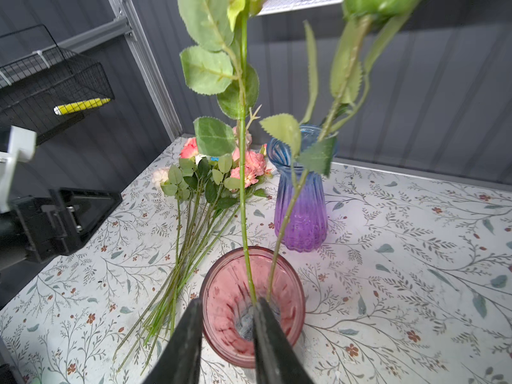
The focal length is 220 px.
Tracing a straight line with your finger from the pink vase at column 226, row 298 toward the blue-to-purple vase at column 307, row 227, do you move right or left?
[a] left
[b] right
b

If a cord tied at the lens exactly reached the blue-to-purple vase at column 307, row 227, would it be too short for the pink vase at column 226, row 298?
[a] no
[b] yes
a

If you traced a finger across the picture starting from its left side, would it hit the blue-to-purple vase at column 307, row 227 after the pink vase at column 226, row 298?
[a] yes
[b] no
a

